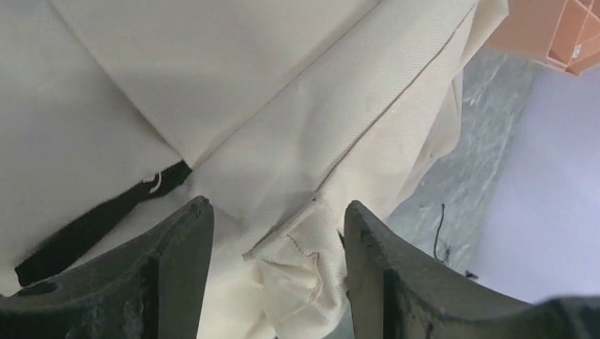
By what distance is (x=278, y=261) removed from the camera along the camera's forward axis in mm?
187

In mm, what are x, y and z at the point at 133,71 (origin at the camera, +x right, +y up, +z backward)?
(-69, 41, -185)

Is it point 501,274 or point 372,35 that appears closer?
point 372,35

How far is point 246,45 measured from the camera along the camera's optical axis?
0.183m

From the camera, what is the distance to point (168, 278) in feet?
0.310

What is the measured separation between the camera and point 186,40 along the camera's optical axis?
0.183m

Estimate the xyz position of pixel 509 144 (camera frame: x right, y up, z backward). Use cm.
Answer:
(33.4, 4.0, -71.9)

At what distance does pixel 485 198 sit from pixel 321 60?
0.627 meters

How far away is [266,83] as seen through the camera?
0.611ft

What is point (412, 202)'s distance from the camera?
555 millimetres

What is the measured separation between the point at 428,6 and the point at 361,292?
5.05 inches

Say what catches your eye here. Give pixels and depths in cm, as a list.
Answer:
- bag (251, 31): 18.2 cm

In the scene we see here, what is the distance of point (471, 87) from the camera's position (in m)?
0.554

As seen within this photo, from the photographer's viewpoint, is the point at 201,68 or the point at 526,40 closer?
the point at 201,68

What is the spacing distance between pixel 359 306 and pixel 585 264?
757 mm

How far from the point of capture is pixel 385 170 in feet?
0.634

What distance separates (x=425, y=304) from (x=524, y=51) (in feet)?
1.551
